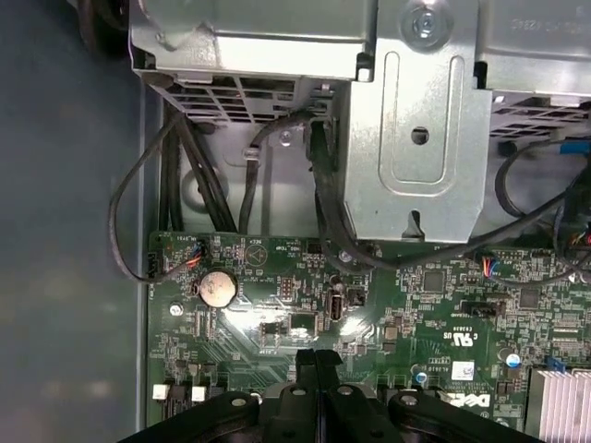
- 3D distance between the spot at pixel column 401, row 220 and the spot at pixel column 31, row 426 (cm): 13.8
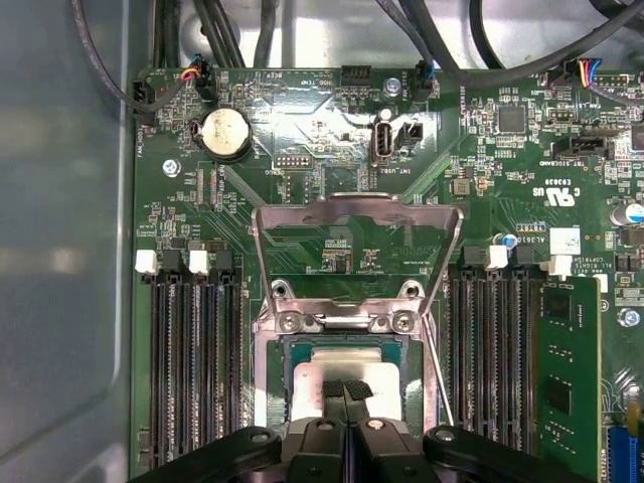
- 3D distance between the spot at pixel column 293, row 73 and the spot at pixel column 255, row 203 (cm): 5.9
